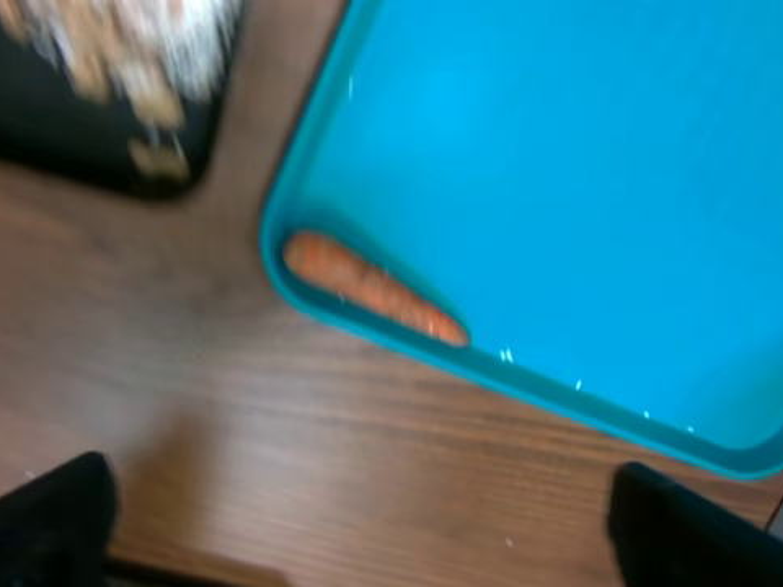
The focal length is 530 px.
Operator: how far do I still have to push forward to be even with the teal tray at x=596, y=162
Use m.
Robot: Around 0.237 meters to go.
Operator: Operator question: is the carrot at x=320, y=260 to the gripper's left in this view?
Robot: Yes.
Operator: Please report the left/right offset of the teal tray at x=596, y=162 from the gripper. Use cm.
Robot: 13.4 centimeters to the right.
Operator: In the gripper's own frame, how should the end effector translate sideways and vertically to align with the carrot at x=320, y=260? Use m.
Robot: Move 0.022 meters to the left and 0.032 meters down.
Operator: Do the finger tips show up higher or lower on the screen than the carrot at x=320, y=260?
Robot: The finger tips are lower in the picture.
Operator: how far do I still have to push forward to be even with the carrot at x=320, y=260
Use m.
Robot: Roughly 0.183 meters.
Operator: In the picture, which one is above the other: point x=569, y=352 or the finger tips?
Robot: In the picture, point x=569, y=352 is above the finger tips.
